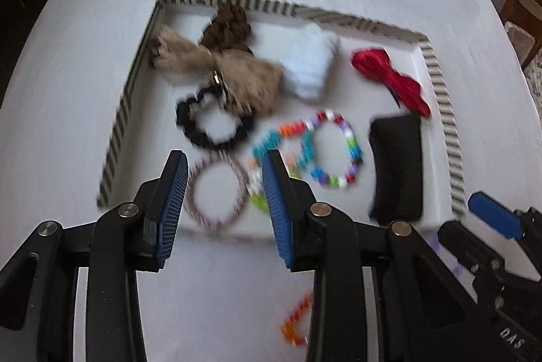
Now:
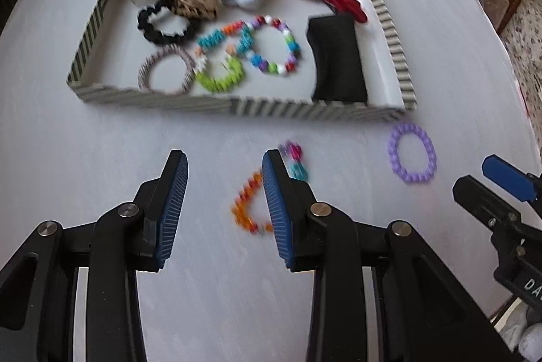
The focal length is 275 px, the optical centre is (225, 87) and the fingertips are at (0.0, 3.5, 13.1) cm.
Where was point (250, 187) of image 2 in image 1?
[300, 310]
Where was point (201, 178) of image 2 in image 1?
[253, 301]
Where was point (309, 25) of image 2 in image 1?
[373, 125]
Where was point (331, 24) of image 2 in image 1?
[397, 129]
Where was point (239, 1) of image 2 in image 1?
[299, 93]
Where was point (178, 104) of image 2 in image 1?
[233, 238]
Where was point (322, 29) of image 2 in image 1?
[387, 134]
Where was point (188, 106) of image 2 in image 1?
[244, 239]
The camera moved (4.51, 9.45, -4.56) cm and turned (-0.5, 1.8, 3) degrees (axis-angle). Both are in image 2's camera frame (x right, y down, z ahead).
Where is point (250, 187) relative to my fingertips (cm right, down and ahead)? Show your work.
Same point in image 1: (300, 310)
Lens distortion: too large to triangulate
Depth by eye ≈ 21.2 cm
Right of the camera ≈ 2.0 cm
Down from the camera ≈ 8.2 cm
Offset = (right, down, depth) - fingertips = (2.0, 8.2, 21.2) - (0.0, 3.5, 13.1) = (2.0, 4.7, 8.1) cm
Between the fingers? no
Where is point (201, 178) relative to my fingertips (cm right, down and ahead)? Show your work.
Same point in image 1: (253, 301)
Lens distortion: too large to triangulate
Depth by eye ≈ 21.7 cm
Right of the camera ≈ -2.0 cm
Down from the camera ≈ 7.5 cm
Offset = (right, down, depth) - fingertips = (-2.0, 7.5, 21.7) - (0.0, 3.5, 13.1) = (-2.0, 4.0, 8.6) cm
Between the fingers? no
